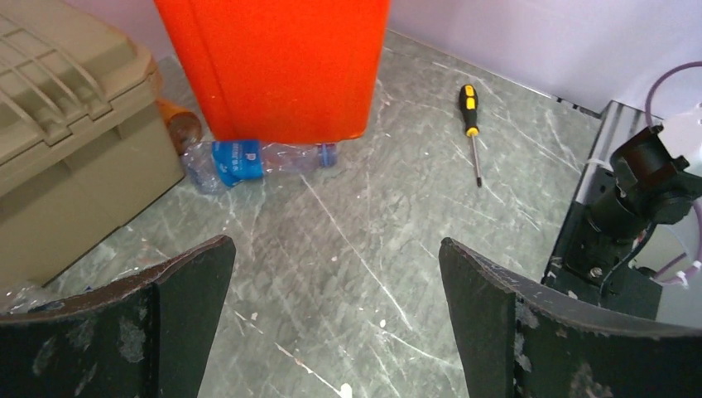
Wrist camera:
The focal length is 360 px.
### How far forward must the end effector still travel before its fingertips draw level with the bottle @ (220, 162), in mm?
244 mm

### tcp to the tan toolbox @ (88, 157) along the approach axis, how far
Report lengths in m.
0.169 m

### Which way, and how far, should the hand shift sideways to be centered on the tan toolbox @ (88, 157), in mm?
252 mm left

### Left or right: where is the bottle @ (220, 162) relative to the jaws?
left

